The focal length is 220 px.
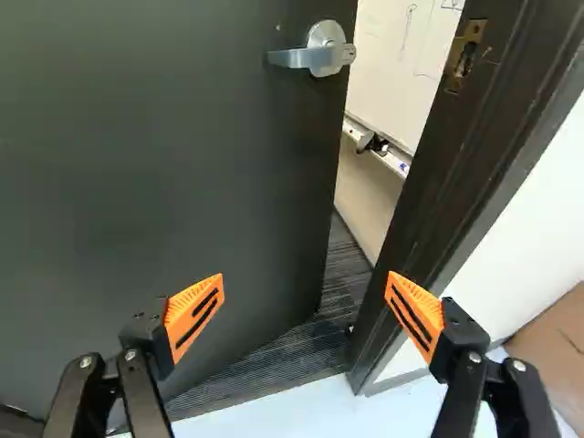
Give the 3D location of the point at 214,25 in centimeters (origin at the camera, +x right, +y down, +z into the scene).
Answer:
(-11.6, -27.9, 29.3)

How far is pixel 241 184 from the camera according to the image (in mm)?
462

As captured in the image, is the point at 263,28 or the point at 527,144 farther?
the point at 263,28

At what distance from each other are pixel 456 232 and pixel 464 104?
15.5 centimetres

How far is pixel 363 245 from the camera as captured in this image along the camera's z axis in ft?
4.325

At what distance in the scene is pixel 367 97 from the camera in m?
0.954

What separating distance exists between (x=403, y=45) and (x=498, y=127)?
728mm

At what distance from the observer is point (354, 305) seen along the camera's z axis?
43.73 inches

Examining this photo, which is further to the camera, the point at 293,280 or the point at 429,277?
the point at 293,280

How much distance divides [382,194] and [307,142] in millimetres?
657

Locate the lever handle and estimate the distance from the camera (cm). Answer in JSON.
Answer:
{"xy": [315, 57], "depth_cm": 33.8}

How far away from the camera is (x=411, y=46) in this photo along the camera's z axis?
0.695 meters

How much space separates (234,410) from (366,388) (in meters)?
0.479

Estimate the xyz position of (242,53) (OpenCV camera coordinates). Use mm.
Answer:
(-89, -271, 333)

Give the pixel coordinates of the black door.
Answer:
(182,172)

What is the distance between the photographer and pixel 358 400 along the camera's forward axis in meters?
0.813

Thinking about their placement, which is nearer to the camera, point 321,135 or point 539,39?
point 539,39

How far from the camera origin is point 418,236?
0.353 m

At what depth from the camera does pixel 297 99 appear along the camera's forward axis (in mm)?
427
